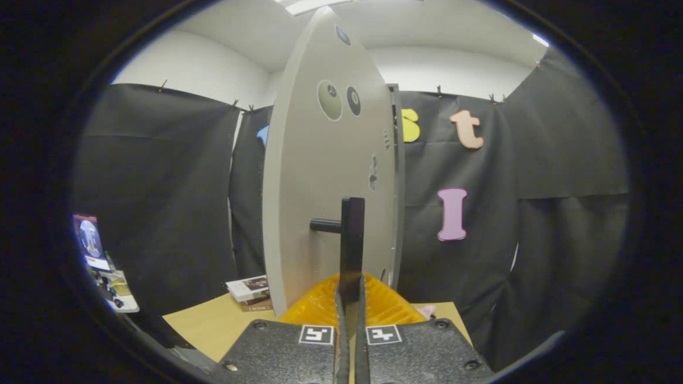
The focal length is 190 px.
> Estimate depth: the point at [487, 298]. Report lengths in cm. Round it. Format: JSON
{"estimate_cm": 73}
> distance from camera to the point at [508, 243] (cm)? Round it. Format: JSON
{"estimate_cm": 74}
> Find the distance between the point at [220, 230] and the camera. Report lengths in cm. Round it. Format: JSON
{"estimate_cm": 108}
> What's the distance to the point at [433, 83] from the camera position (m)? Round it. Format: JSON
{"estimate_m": 1.03}
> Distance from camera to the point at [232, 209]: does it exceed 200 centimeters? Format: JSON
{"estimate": false}
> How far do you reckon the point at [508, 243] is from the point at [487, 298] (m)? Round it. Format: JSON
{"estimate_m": 0.43}
